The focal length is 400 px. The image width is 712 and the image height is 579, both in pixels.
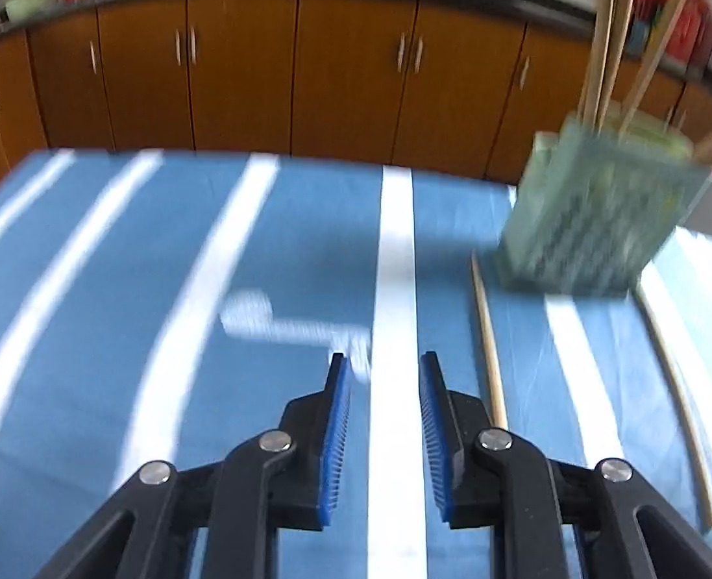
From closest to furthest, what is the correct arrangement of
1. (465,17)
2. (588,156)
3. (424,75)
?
(588,156), (465,17), (424,75)

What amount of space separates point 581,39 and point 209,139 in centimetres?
145.1

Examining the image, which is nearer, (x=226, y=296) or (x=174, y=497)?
(x=174, y=497)

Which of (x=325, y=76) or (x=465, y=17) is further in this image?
(x=325, y=76)

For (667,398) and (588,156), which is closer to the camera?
(588,156)

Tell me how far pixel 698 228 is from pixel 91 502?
90.65 inches

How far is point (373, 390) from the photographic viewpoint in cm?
23.1

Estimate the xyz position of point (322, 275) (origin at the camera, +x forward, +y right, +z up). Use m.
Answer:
(0.290, -0.025, 0.010)

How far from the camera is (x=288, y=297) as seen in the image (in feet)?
0.895

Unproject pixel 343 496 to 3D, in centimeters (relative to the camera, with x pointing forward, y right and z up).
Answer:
(18.5, -0.8, -10.6)

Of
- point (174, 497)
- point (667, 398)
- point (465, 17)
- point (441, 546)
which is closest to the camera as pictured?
point (174, 497)

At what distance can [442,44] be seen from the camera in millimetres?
1136

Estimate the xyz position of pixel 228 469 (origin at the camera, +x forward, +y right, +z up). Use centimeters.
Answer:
(6.7, -2.4, -3.4)

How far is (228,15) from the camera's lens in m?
1.044

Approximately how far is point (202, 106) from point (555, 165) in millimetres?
1411

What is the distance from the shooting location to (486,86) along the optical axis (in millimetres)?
1240

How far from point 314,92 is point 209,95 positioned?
38.9cm

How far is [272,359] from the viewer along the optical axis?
0.238 metres

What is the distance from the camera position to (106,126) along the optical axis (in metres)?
1.311

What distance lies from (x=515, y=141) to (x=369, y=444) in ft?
4.909

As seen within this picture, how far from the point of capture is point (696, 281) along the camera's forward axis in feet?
1.115

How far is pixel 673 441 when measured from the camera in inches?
8.08

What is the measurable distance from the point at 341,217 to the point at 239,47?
1.163 metres
